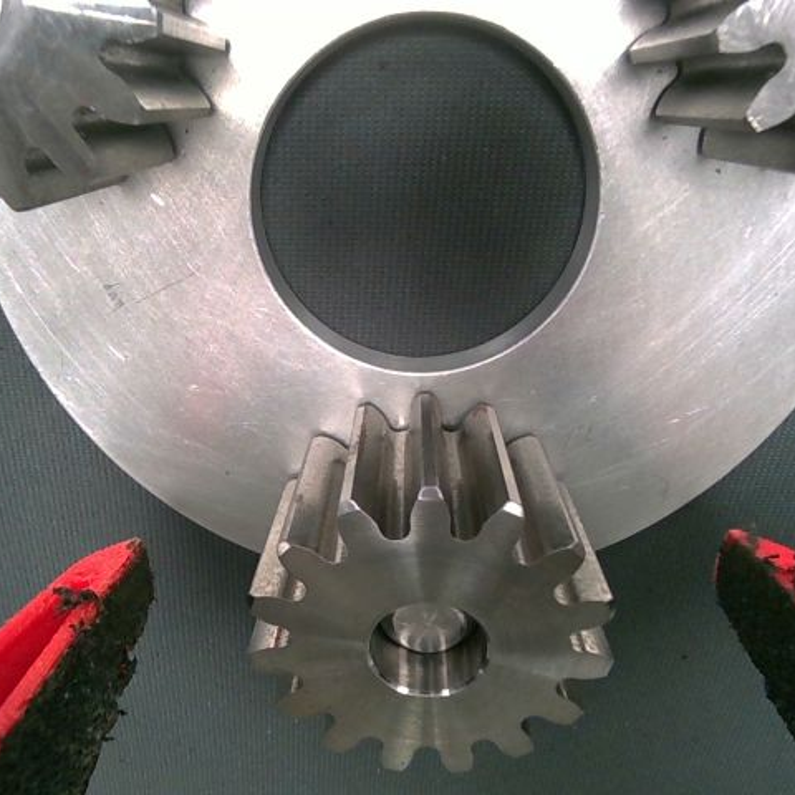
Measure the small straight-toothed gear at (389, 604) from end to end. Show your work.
Real size: about 4.9 cm
Endpoints: (255, 665), (577, 520)
Size in pixels = sqrt((577 - 255)^2 + (665 - 520)^2) = 353 px
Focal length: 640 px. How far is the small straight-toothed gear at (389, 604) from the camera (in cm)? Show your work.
Depth = focal length * real size / size in pixels = 640 * 4.9 / 353 = 8.9 cm
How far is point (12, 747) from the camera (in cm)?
6.3
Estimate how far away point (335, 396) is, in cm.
10.5
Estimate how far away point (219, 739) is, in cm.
15.1
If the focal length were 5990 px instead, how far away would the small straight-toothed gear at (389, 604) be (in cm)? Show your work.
Depth = focal length * real size / size in pixels = 5990 * 4.9 / 353 = 83.1 cm
